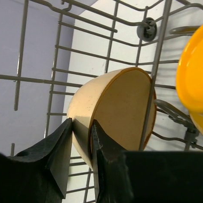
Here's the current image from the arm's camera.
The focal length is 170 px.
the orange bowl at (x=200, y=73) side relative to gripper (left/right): Right
